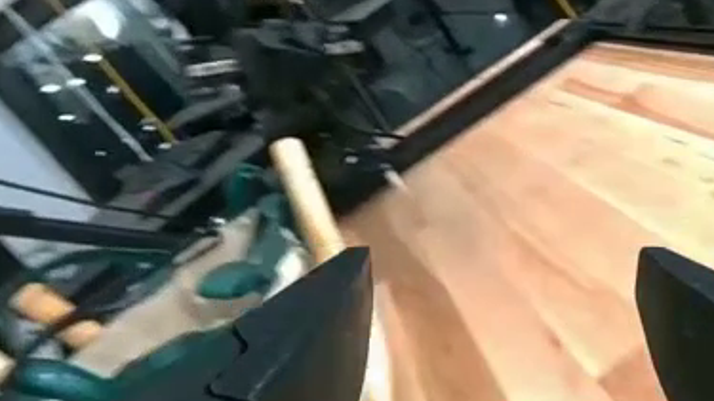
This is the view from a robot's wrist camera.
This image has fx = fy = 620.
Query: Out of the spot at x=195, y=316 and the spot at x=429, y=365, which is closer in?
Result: the spot at x=195, y=316
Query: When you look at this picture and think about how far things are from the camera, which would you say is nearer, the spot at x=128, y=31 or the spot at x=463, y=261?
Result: the spot at x=463, y=261
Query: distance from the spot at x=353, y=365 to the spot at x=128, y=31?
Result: roughly 406.6 cm
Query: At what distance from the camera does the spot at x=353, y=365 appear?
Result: roughly 9.4 cm
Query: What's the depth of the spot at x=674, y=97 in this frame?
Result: roughly 49.5 cm
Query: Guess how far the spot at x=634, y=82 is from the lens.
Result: roughly 56.8 cm
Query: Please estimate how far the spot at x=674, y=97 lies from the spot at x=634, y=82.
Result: roughly 7.8 cm
